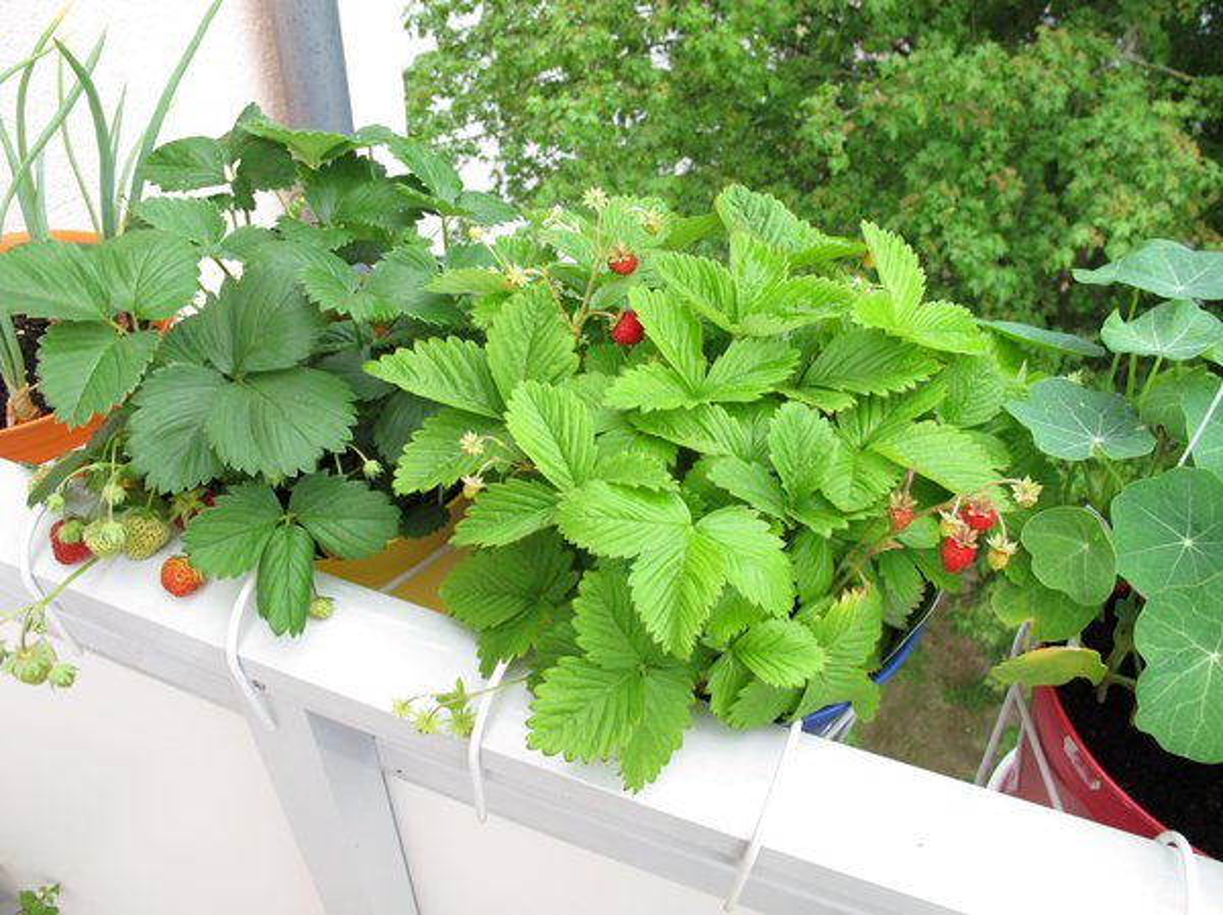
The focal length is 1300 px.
The length of the round nasturtium leaf at pixel 1081,422 is what? Tell me briefly.
At its longest, the round nasturtium leaf at pixel 1081,422 measures roughly 3.8 in.
Find the true width of the strawberry plant at pixel 698,463. Tell me briefly.
For the strawberry plant at pixel 698,463, the width is 15.0 in.
